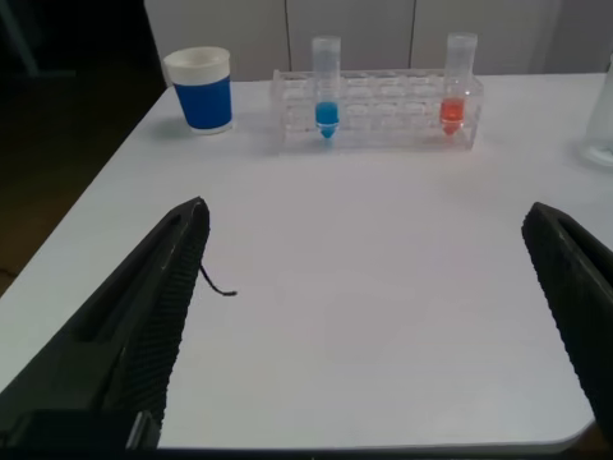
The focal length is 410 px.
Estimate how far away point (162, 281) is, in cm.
8.5
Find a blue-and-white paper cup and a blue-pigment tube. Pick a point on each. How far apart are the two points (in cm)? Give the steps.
Blue-and-white paper cup: pixel (197, 65), depth ~ 47.3 cm
Blue-pigment tube: pixel (325, 44), depth ~ 45.4 cm
Gap across the image ~ 14.8 cm
Depth gap = 47.3 - 45.4 = 1.9 cm
Distance = sqrt(gap across the image**2 + depth gap**2) = sqrt(14.8**2 + 1.9**2) = 14.9 cm
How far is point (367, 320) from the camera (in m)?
0.303
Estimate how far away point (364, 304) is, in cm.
31.5
